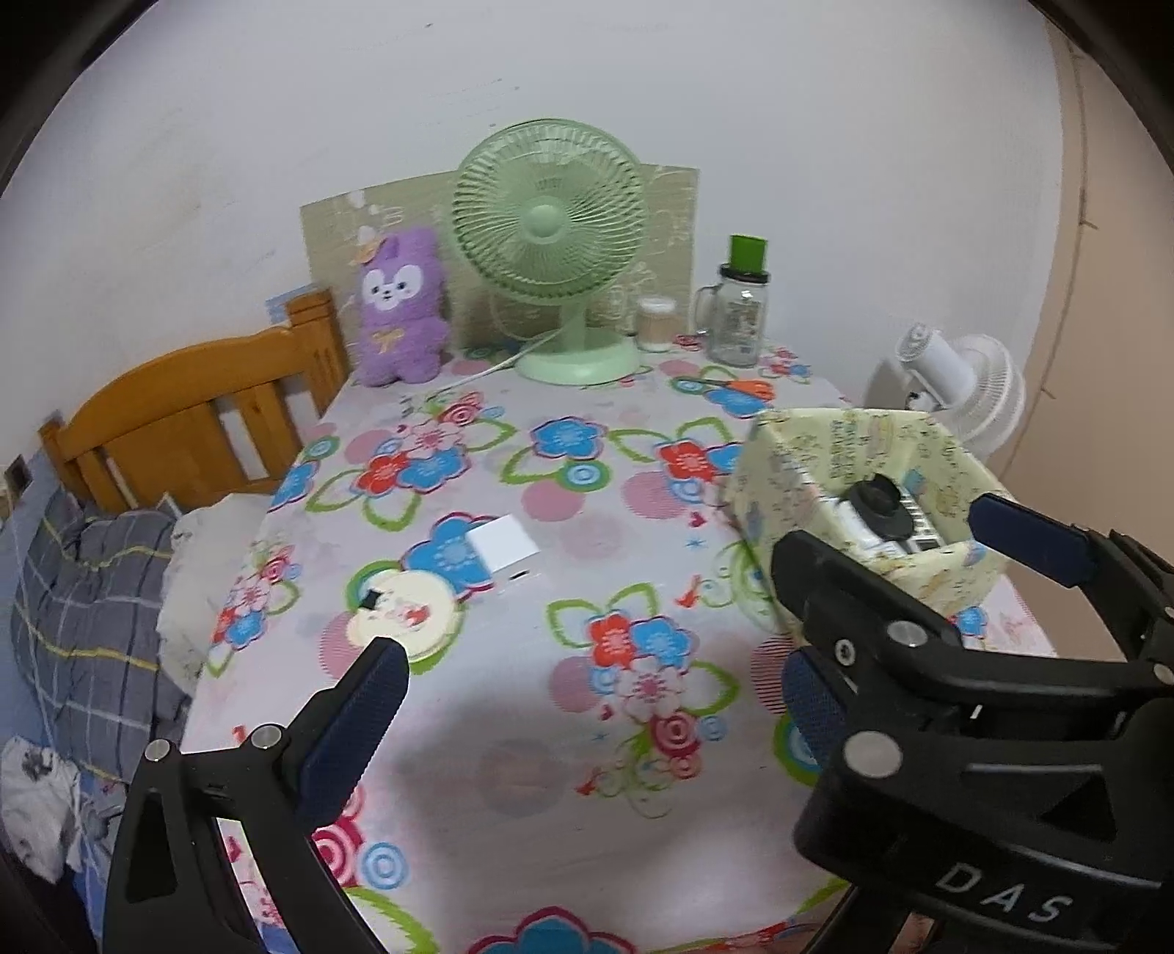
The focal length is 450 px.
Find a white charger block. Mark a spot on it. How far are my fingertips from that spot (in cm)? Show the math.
Where the fingertips would meet: at (591, 631), depth ≈ 13.1 cm
White charger block: at (503, 544), depth ≈ 30.9 cm
Forward = object depth - fingertip depth = 30.9 - 13.1 = 17.8 cm
Right of the fingertips ≈ -6.1 cm
Down from the fingertips ≈ -1.3 cm
Distance = √(forward² + right² + down²) = √(17.8² + (-6.1)² + (-1.3)²) = 18.9 cm
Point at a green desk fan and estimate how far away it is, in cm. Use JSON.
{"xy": [548, 200], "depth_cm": 35.9}
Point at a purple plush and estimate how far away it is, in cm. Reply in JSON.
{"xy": [401, 332], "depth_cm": 52.0}
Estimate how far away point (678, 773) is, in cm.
21.2
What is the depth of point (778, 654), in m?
0.266
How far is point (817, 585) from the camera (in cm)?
8.6
